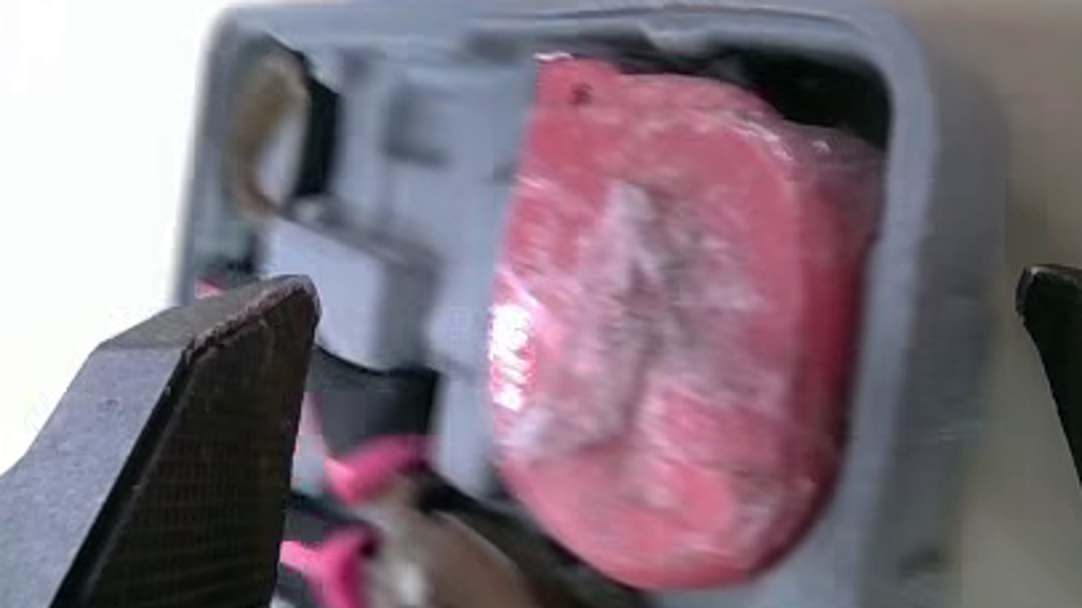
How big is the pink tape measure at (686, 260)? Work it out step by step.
True size ≈ 5.6 cm
Opposite edges: (632, 586), (716, 81)
Size in the image = √((716 − 632)² + (586 − 81)²) = 512 px
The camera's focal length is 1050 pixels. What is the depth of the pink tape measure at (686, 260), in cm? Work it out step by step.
Distance from the camera = focal length × true size / size in the image = 1050 × 5.6 / 512 = 11.5 cm
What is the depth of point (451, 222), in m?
0.176
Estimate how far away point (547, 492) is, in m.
0.125
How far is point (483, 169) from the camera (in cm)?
17.0
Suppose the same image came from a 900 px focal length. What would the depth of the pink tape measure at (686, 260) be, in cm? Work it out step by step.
Distance from the camera = focal length × true size / size in the image = 900 × 5.6 / 512 = 9.8 cm
